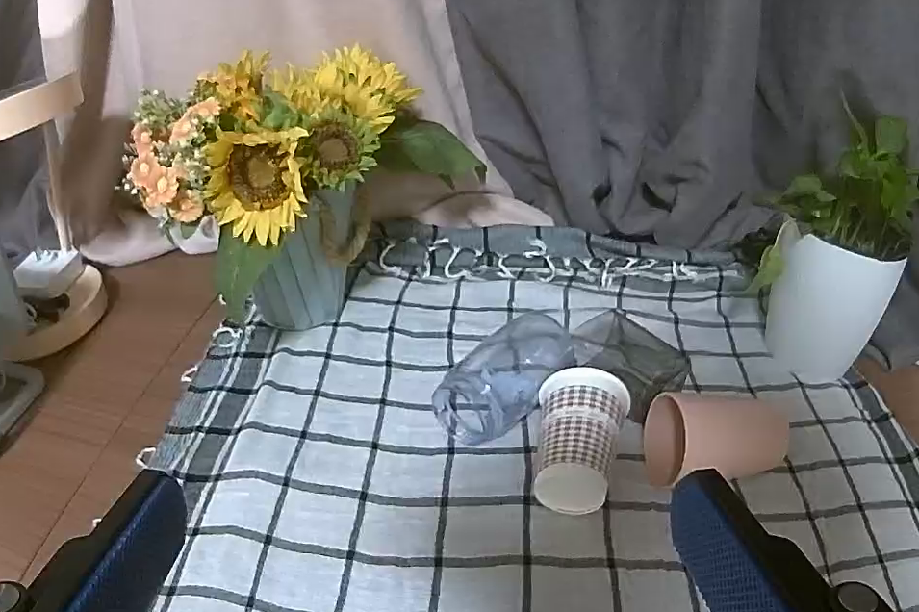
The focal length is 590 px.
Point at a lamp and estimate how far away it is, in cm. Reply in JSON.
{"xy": [88, 302], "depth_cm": 59.9}
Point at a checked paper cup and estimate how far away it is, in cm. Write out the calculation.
Location: (579, 443)
Opposite edges: (536, 438), (617, 443)
Size in the image = sqrt((617 - 536)^2 + (443 - 438)^2) = 81 px
Real size: about 5.8 cm
Depth = focal length * real size / size in the image = 590 * 5.8 / 81 = 42.2 cm
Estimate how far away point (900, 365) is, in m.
0.509
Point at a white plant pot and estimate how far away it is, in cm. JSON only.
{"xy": [829, 303], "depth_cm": 45.8}
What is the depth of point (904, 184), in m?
0.376
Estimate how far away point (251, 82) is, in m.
0.462
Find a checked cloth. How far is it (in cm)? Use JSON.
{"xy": [396, 577], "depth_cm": 36.1}
